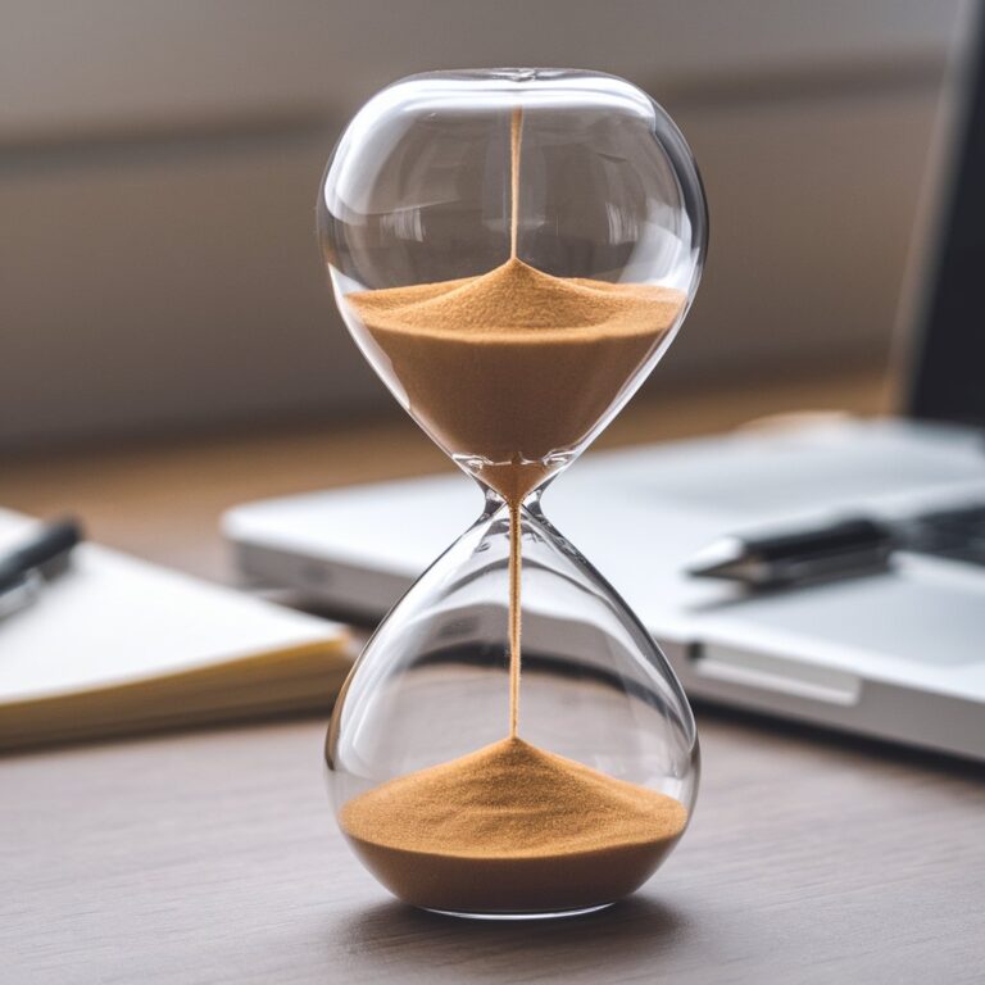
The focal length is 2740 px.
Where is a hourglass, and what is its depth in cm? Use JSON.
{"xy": [511, 390], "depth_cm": 47.1}
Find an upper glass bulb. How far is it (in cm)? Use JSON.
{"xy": [511, 254], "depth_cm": 47.9}
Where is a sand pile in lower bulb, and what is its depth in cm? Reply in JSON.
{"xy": [512, 834], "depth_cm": 48.8}
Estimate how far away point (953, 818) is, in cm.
54.9
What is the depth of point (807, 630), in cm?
62.3
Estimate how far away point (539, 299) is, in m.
0.47
